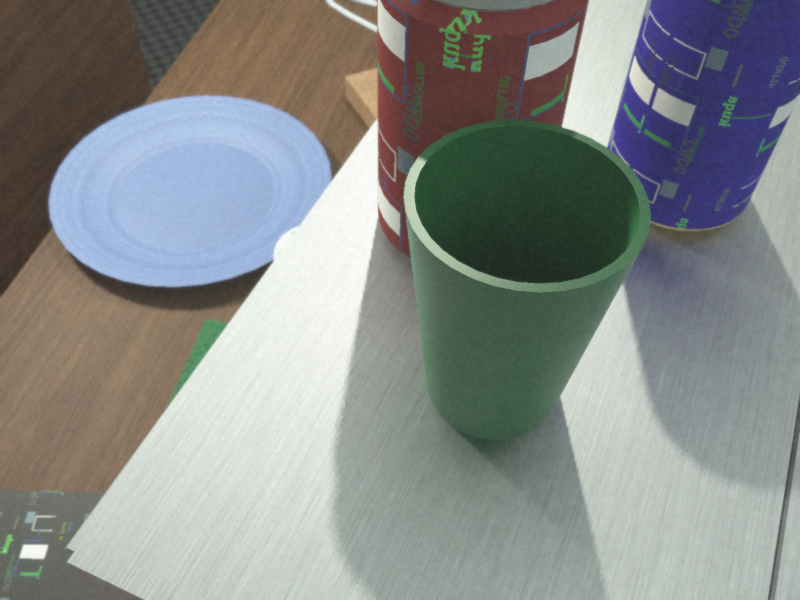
Question: Work out how far the plate at (187,190) is from the cup at (516,232). (in inches)
Answer: roughly 22.4 inches

Question: Compare the cup at (516,232) with the plate at (187,190): which one is closer to the camera?
Answer: the cup

Question: Estimate the distance between the camera and the point at (205,69). (in inches)
Answer: roughly 36.4 inches

Question: Depth estimate for the point at (769,186), please. (in inches)
Answer: roughly 15.0 inches

Question: Which is nearer in depth, the point at (756,406) or the point at (595,115)?
Answer: the point at (756,406)

Question: Looking at this photo, is the point at (19,470) or the point at (558,214) farther from where the picture was taken?
Answer: the point at (19,470)

Question: What's the camera's distance to the point at (610,112), in inches?
Answer: roughly 16.3 inches

